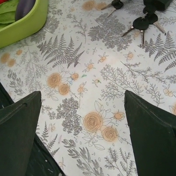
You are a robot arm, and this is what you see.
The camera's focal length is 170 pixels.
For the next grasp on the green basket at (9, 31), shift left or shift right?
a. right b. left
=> b.
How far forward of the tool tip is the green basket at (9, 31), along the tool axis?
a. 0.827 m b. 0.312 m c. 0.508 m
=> b.
